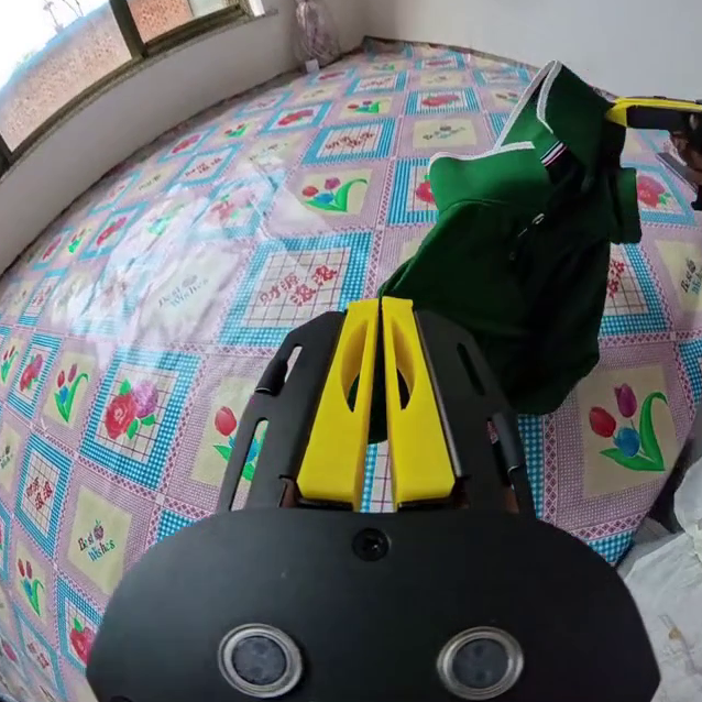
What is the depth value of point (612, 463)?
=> Estimated at 30.6 centimeters.
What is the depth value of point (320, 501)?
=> Estimated at 6.7 centimeters.
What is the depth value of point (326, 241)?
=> Estimated at 57.6 centimeters.
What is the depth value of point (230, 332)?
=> Estimated at 52.7 centimeters.
